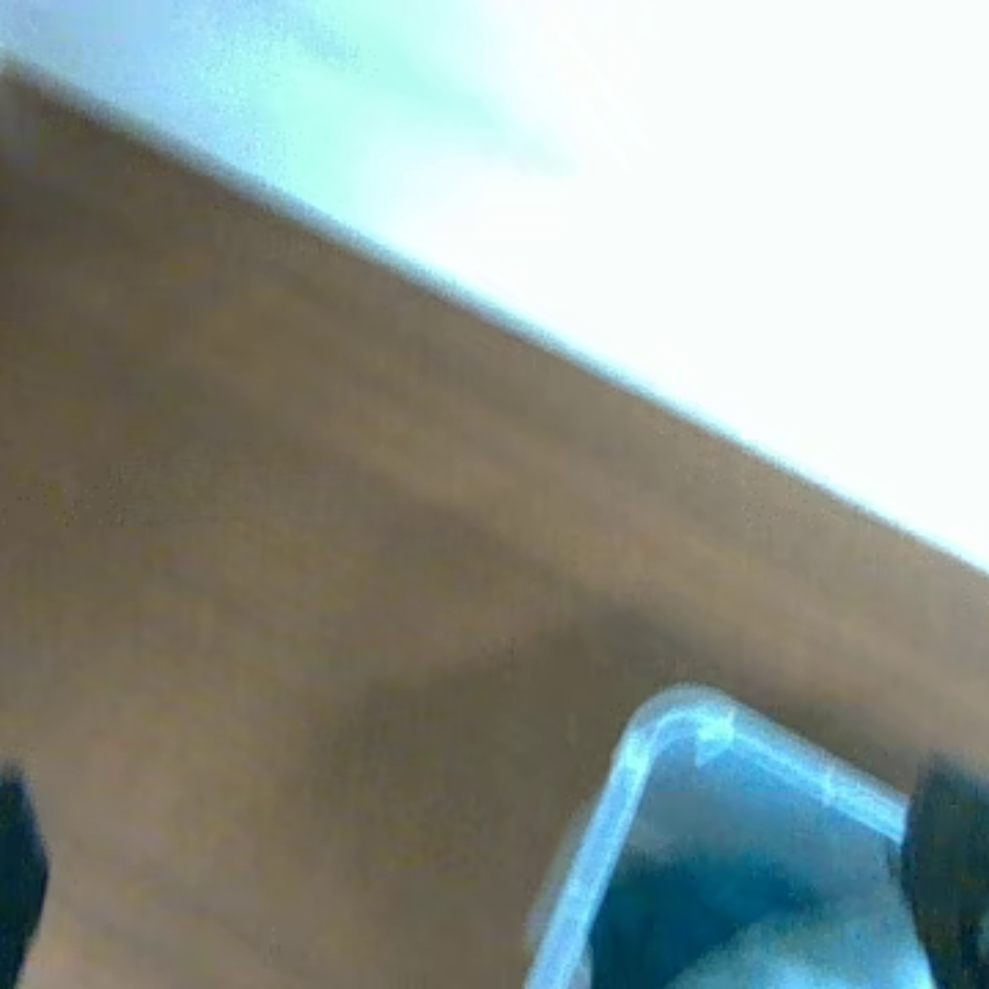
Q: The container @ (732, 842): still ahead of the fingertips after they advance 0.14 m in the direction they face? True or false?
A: true
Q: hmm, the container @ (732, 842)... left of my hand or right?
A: right
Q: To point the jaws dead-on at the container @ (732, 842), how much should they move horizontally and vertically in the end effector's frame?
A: 0.106 m right / 0.225 m down
